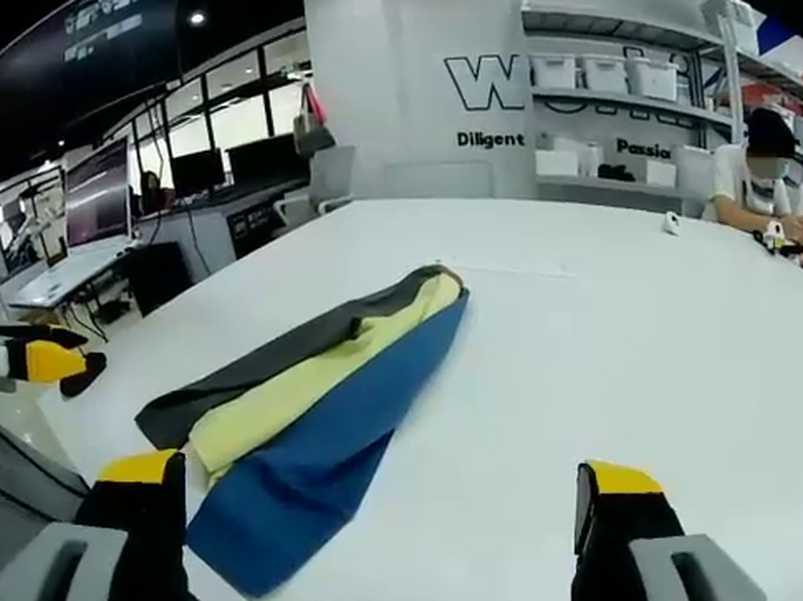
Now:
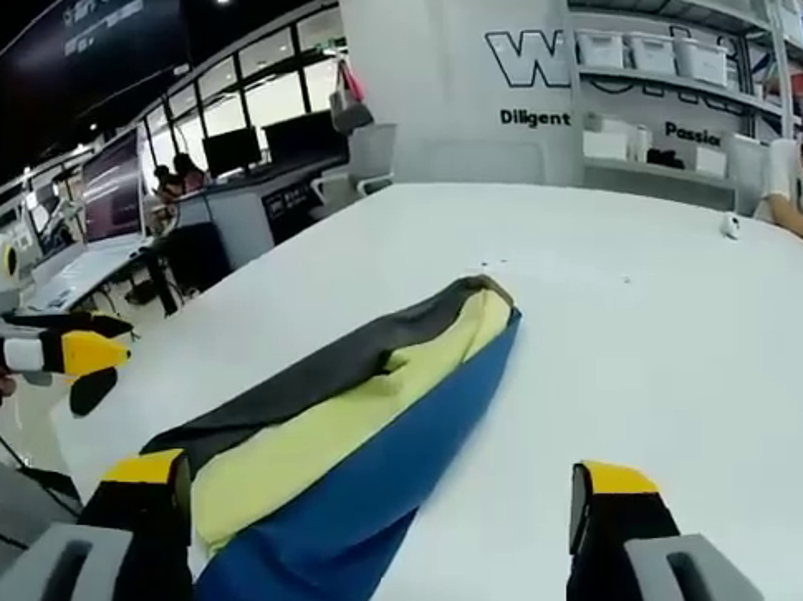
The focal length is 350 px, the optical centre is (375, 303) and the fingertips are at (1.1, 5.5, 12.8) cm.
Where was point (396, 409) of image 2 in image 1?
[365, 358]
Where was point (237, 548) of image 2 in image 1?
[236, 474]
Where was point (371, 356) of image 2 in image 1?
[344, 325]
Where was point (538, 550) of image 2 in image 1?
[500, 481]
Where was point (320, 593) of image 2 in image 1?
[315, 505]
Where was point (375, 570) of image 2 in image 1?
[360, 483]
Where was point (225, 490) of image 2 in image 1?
[224, 429]
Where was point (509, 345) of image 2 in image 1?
[459, 314]
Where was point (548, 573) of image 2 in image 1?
[508, 506]
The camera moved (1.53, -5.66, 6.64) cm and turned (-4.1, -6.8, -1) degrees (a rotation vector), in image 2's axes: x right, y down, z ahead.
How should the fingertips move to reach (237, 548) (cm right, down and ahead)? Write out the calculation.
Same point in image 1: (236, 474)
Lens distortion: too large to triangulate
Depth ≈ 18.4 cm
Right of the camera ≈ -9.5 cm
Down from the camera ≈ 17.0 cm
Offset = (right, down, depth) - fingertips = (-9.5, 17.0, 18.4) - (1.1, 5.5, 12.8) = (-10.6, 11.5, 5.6) cm
Between the fingers? no
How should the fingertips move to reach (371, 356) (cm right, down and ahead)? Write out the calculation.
Same point in image 1: (344, 325)
Lens distortion: small
With the camera's turn undone = (344, 325) rotated by (4.1, 6.8, 1) degrees = (385, 300)
Disparity in y = 300 - 356 = -56 px
Pixels from centre = 300 - 303 = -3 px
Depth = (focal length · move down - pixels from centre · move ahead) / disparity = (350 · (-5.66) - (-3) · 6.64) / (-56) = (-1981 - (-19.92)) / (-56) = -1961.08 / (-56) = 35.0 cm
Right of the camera = (x - centre x) · depth / focal length = (371 - 375) · 35.0 / 350 = -0.4 cm
Down from the camera = (y - centre y) · depth / focal length = (356 - 303) · 35.0 / 350 = 5.3 cm
Offset = (right, down, depth) - fingertips = (-0.4, 5.3, 35.0) - (1.1, 5.5, 12.8) = (-1.5, -0.2, 22.2) cm
Between the fingers? no
